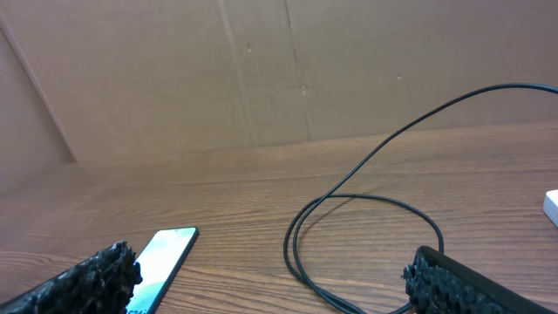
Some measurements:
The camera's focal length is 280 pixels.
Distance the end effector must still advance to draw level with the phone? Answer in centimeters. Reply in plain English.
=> The phone: 22.4 centimeters.
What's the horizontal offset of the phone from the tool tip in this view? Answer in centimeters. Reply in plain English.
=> From here, 16.1 centimeters left.
